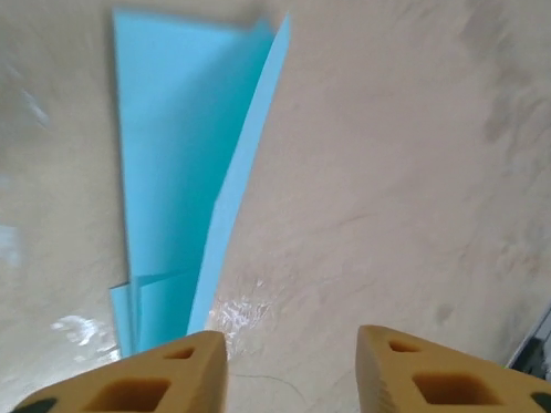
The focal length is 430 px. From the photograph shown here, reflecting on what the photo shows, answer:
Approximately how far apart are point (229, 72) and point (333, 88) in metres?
0.069

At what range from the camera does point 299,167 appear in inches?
8.77

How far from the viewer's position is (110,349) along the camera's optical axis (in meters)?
0.167

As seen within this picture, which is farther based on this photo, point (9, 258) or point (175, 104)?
point (175, 104)

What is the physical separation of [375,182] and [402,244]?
2.11 inches

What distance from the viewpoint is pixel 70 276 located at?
0.155m

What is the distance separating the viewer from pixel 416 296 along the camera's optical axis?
31.0 centimetres

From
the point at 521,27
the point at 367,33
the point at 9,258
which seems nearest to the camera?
the point at 9,258

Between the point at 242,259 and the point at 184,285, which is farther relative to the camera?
the point at 242,259

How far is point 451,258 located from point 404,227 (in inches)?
3.05

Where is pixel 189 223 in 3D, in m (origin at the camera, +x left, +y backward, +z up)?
(0.036, -0.184, -0.007)

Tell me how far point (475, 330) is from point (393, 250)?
15.8cm

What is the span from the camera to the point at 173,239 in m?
0.180

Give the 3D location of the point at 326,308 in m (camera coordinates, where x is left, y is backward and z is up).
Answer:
(-0.029, -0.247, -0.058)

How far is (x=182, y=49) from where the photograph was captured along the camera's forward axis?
0.174 metres

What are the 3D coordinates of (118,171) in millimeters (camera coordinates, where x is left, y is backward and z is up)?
(59, -162, 13)

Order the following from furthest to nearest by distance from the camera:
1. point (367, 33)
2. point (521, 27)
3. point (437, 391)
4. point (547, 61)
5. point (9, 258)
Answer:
point (547, 61), point (521, 27), point (367, 33), point (9, 258), point (437, 391)

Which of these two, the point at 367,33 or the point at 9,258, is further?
the point at 367,33

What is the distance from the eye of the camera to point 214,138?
0.188m

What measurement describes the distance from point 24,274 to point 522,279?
0.460 metres

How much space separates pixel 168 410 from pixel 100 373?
0.058 feet

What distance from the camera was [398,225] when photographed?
0.287 m

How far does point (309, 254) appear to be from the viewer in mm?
234
